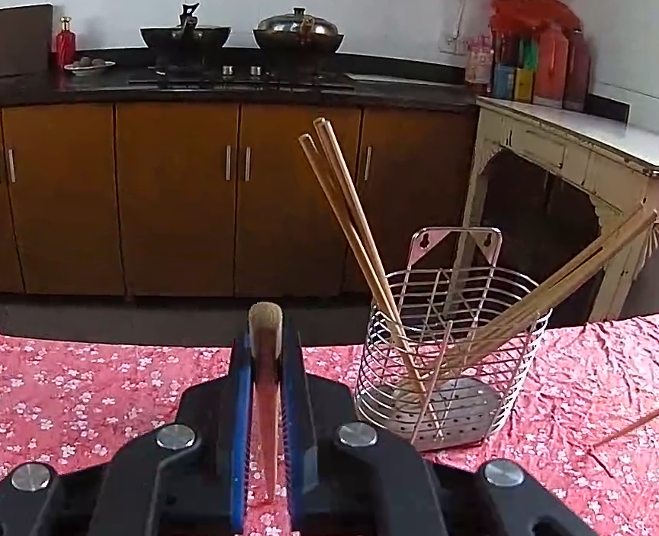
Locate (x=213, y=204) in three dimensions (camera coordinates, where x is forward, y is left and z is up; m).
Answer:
(1.410, 0.354, 0.195)

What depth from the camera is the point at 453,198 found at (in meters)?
1.59

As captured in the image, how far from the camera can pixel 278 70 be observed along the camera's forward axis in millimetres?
1510

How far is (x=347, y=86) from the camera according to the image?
4.911ft

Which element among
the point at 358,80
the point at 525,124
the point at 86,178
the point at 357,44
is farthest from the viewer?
the point at 357,44

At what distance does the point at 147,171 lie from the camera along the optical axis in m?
1.31

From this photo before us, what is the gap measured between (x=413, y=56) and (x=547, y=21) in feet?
2.05

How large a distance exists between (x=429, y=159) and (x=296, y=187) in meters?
0.45

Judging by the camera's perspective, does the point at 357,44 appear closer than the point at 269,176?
No

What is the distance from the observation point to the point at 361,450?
78 mm

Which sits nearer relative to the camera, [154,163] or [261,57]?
[154,163]

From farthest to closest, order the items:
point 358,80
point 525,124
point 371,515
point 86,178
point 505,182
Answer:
point 358,80
point 505,182
point 86,178
point 525,124
point 371,515

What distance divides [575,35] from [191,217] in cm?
174.0

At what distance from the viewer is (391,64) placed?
6.101 ft

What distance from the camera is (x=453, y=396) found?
16.17 inches

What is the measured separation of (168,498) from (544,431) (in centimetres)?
41.5

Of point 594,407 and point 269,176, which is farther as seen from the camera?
point 269,176

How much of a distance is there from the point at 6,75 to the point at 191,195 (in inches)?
39.38

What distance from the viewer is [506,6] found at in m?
1.76

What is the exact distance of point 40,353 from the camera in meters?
0.40

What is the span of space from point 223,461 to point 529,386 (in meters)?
0.45

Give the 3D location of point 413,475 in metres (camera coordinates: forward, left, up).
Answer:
(0.072, -0.015, -0.034)

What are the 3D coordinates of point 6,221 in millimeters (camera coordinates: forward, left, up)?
(1264, 1042, 132)
